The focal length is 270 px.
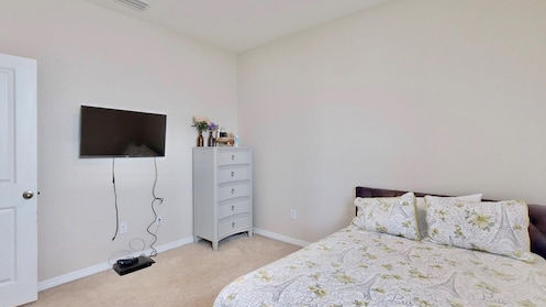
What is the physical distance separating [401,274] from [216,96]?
307cm

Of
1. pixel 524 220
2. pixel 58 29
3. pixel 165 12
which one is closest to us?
pixel 524 220

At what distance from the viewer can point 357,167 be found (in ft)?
9.70

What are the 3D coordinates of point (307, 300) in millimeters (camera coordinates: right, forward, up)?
(143, 1223, -646)

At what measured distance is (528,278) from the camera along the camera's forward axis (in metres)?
1.54

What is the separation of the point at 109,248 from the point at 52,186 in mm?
838

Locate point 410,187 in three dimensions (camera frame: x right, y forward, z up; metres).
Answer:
(1.26, 2.63, -0.31)

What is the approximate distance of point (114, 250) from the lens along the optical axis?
2.77 meters

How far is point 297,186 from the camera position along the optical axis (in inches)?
136

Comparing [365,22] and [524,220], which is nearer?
[524,220]

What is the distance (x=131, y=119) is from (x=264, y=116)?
1.68 m

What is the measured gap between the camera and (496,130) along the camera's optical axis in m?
2.23

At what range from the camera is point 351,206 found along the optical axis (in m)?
3.02

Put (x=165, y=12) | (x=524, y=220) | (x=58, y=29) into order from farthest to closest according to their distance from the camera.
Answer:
(x=165, y=12) → (x=58, y=29) → (x=524, y=220)

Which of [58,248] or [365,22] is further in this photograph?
[365,22]

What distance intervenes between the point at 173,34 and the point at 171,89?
2.20ft

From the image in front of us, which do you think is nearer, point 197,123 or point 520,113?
point 520,113

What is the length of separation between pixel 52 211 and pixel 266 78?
9.16 feet

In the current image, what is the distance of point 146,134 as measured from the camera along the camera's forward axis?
9.54ft

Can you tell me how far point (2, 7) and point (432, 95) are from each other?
3.68 metres

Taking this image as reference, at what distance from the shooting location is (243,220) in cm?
363

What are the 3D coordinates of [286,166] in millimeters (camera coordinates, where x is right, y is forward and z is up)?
(153, 3538, -167)

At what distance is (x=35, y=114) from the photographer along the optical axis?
204 cm
